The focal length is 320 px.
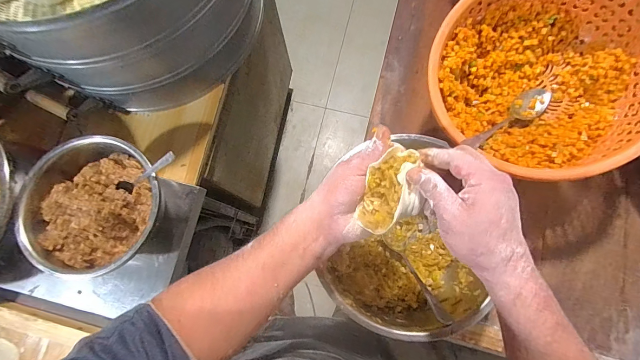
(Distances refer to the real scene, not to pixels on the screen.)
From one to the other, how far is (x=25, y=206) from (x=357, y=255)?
1.930ft

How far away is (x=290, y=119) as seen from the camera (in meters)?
1.536

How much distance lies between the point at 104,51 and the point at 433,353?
1.242m

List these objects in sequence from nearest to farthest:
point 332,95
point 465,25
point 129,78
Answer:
point 465,25 < point 129,78 < point 332,95

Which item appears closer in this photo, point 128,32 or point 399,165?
point 399,165

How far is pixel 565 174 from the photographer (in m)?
0.428

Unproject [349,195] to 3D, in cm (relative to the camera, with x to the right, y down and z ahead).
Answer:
(3.2, 1.7, 34.8)

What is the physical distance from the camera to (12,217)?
21.96 inches

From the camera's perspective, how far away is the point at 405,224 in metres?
0.551

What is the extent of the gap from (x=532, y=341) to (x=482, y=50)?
1.453ft

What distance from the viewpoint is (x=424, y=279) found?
0.524 m

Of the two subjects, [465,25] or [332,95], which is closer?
[465,25]

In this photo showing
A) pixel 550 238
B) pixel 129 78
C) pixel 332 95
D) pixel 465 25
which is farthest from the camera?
pixel 332 95

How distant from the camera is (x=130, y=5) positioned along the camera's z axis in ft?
1.679

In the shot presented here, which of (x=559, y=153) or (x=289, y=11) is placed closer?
(x=559, y=153)

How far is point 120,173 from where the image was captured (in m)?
0.609

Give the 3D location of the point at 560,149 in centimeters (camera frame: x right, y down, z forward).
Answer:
(33.8, -4.3, 45.2)

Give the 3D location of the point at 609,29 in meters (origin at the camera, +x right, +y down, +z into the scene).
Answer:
(0.432, -0.225, 0.480)

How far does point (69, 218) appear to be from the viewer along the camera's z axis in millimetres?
580

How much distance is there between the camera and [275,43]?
3.660 feet

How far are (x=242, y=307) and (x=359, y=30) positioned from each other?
1553mm

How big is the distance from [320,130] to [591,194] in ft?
3.632

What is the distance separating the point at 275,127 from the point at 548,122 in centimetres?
97.8
